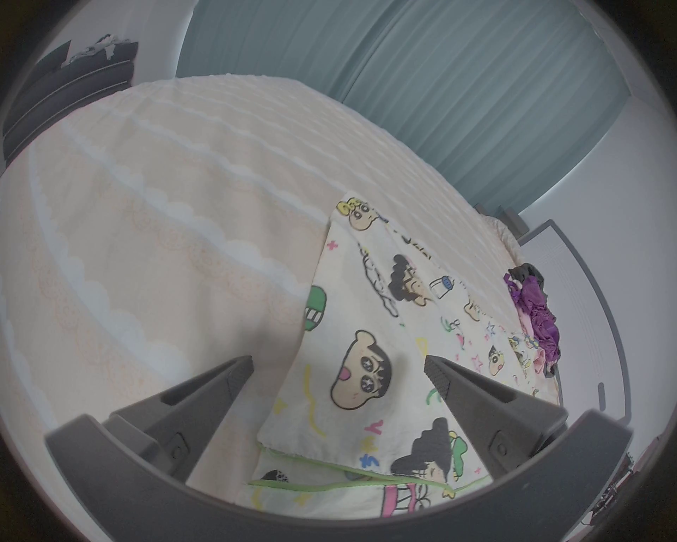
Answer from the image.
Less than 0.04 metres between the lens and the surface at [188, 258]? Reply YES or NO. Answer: NO
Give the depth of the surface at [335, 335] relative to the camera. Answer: It's about 0.11 metres away.
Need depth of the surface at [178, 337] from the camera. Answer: Estimated at 0.07 metres.
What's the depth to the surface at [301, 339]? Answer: Looks like 0.10 metres.
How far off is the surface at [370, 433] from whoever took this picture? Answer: I'd say 0.08 metres.
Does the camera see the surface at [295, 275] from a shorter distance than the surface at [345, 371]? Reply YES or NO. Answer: NO
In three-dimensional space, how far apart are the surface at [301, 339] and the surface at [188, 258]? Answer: My estimate is 0.08 metres.
